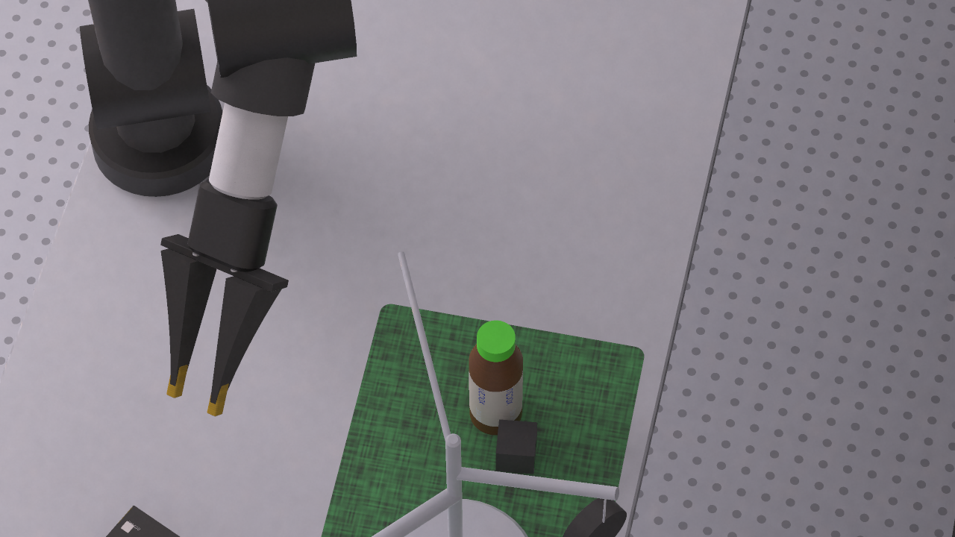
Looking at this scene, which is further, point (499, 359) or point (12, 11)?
point (12, 11)

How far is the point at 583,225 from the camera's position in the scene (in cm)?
226.1

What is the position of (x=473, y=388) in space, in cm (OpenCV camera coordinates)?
(-0.3, 9.5, 210.8)

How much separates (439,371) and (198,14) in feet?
1.398

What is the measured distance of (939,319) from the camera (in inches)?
114.60

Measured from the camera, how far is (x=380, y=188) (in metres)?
2.282

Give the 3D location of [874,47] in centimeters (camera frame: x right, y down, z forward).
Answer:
(46.4, -25.8, 310.3)

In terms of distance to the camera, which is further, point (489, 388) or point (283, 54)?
point (489, 388)

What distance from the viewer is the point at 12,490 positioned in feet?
6.997

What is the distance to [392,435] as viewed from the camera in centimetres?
215.6

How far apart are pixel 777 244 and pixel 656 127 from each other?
680mm

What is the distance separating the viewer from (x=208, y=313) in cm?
221.7

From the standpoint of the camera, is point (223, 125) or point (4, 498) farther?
point (4, 498)

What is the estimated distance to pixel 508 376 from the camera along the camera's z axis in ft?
6.829

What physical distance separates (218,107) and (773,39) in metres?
1.008

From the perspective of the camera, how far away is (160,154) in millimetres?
2259

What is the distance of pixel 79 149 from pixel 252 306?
3.933ft
